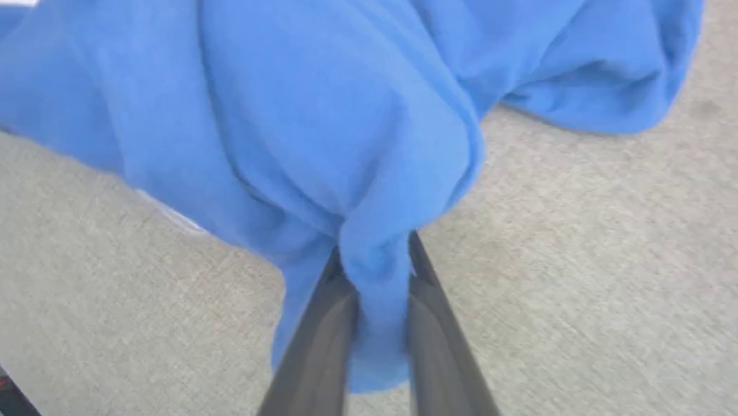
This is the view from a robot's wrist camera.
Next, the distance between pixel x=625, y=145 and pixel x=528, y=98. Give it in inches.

2

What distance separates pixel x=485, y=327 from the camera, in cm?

14

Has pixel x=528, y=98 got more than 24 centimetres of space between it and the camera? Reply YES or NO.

NO

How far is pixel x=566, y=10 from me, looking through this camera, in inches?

5

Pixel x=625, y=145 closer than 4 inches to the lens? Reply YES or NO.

NO

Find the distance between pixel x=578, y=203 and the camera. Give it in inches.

6

